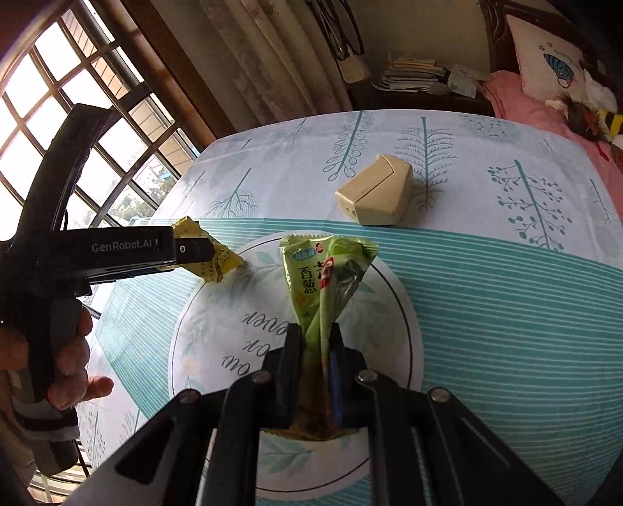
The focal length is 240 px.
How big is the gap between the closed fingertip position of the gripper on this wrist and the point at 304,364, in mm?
33

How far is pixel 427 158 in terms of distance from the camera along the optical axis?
18.9 cm

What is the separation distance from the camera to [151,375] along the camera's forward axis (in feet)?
0.582

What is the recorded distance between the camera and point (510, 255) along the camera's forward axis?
0.396 feet

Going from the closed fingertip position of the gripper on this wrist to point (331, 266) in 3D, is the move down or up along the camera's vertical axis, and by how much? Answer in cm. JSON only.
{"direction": "up", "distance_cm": 3.7}

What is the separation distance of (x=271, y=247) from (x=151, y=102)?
0.687 meters

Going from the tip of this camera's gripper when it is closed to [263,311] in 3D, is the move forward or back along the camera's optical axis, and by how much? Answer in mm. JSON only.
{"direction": "forward", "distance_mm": 40}

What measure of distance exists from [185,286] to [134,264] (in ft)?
0.469

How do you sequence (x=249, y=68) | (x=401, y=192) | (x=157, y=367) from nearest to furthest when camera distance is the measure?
1. (x=401, y=192)
2. (x=157, y=367)
3. (x=249, y=68)

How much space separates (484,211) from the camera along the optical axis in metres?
0.143

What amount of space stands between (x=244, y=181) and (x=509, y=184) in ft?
0.949

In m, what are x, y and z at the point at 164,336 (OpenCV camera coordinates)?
(-0.145, 0.067, 0.194)

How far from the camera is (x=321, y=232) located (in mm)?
187

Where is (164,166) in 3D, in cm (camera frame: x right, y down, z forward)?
(-43.2, -29.6, 54.9)

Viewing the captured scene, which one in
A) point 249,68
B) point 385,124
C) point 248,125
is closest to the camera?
point 385,124

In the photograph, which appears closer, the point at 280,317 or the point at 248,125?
the point at 280,317

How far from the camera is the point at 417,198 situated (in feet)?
0.561

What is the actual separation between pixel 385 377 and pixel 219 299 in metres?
0.156

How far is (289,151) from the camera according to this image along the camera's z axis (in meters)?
0.274

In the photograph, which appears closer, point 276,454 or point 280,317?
point 276,454

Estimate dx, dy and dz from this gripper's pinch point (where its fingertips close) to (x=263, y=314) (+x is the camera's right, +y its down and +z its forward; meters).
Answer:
(-0.036, -0.003, 0.039)

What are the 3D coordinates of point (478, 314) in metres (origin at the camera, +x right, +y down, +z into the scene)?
(0.099, 0.028, 0.115)

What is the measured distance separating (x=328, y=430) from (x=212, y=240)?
0.517 feet

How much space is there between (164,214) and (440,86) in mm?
906

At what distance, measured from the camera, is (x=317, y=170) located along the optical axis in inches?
9.14

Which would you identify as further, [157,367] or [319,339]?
[157,367]

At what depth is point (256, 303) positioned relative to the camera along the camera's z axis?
0.175 metres
